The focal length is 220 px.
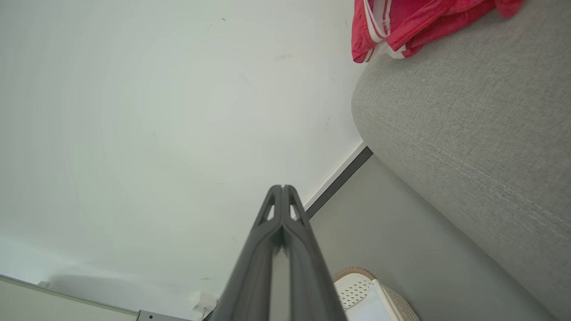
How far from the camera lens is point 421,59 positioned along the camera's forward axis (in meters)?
0.252

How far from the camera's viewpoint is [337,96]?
25.05 inches

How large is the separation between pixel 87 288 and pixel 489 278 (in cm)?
136.9

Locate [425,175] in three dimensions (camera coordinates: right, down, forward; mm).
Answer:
(160, -2, 245)

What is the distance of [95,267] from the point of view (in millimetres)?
845

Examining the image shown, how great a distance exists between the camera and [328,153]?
730 millimetres

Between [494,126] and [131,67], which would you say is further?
[131,67]

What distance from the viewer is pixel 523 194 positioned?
14.5 cm

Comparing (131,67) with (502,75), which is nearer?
(502,75)

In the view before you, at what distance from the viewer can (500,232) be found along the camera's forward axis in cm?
17.1

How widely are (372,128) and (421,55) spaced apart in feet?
0.364

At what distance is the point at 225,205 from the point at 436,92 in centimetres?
69.6

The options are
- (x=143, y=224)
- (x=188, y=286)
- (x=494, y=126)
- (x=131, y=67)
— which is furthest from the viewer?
(x=188, y=286)

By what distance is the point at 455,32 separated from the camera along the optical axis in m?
0.218

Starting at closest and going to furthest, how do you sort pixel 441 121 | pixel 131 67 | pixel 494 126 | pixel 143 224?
pixel 494 126
pixel 441 121
pixel 131 67
pixel 143 224

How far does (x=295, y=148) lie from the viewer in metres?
0.705

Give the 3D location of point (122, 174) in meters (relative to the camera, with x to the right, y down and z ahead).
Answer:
(-0.499, -0.010, 0.661)

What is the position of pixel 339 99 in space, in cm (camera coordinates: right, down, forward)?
(16.1, -22.9, 64.3)

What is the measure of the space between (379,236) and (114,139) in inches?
30.87

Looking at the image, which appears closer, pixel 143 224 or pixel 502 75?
pixel 502 75

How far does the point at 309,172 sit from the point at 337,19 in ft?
1.455

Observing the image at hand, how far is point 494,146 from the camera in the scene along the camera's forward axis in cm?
16.5

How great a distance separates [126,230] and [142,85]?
52.7 centimetres
